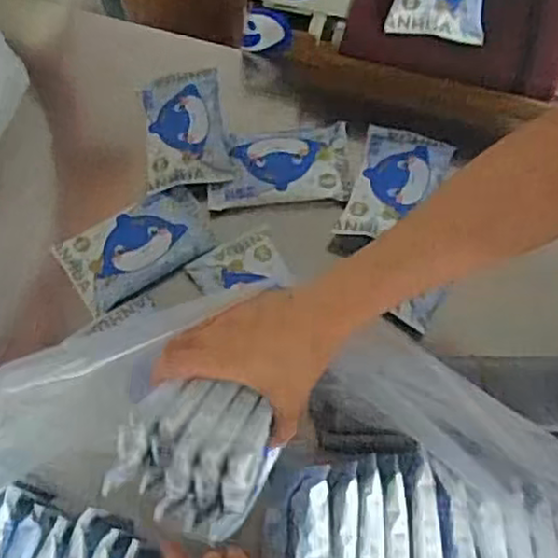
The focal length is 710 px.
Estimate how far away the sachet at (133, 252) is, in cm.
66.4
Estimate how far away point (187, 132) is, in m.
0.70
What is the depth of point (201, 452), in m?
0.46
